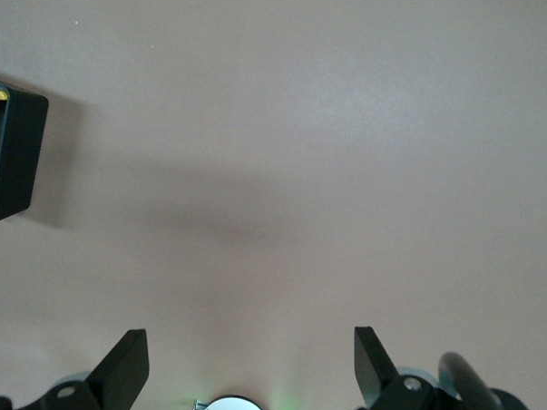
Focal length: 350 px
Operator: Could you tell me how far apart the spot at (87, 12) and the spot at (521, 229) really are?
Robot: 84.9cm
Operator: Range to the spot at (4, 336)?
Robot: 74.5cm
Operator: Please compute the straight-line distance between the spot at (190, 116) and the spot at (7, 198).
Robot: 34.0cm
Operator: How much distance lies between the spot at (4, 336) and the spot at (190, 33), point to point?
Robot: 73.4cm
